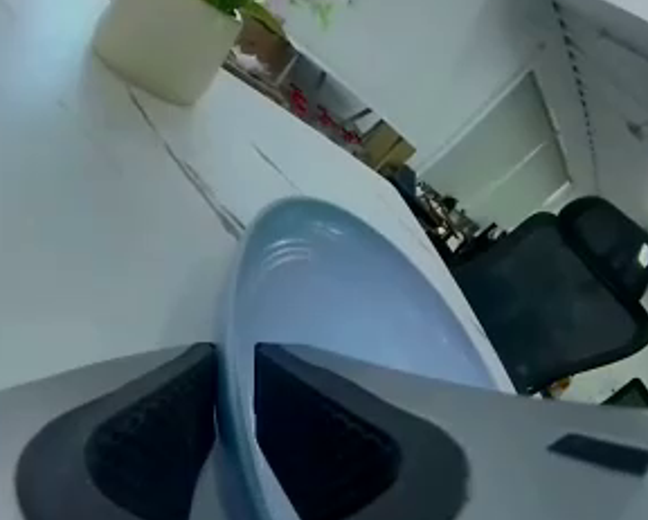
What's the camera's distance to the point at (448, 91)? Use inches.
110in

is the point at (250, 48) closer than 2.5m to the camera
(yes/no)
yes

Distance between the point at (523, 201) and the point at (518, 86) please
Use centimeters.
215cm

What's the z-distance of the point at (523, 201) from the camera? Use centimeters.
484cm

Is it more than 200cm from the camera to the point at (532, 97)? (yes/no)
yes

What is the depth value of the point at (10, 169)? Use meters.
0.09m

